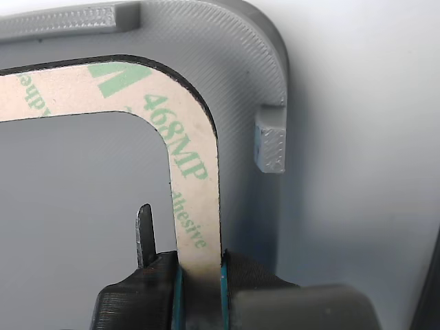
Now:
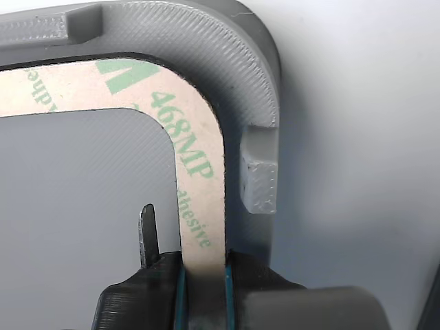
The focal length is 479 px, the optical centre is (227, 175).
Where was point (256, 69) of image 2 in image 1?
[268, 57]
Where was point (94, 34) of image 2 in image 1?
[133, 26]
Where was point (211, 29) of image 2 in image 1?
[231, 23]
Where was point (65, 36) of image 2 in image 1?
[113, 24]
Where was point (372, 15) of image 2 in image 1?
[368, 17]
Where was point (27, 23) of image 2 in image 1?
[81, 13]
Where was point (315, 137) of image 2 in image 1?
[319, 125]
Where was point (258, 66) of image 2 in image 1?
[269, 54]
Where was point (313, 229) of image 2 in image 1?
[318, 210]
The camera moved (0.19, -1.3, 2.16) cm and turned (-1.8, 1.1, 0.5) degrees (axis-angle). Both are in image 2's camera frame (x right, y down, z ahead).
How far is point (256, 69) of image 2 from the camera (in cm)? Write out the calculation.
Match in image 1: (268, 57)
Lens distortion: too large to triangulate
Depth by eye ≈ 10.9 cm
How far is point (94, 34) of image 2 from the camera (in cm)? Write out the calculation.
Match in image 1: (133, 26)
Lens distortion: too large to triangulate
Depth by eye ≈ 10.3 cm
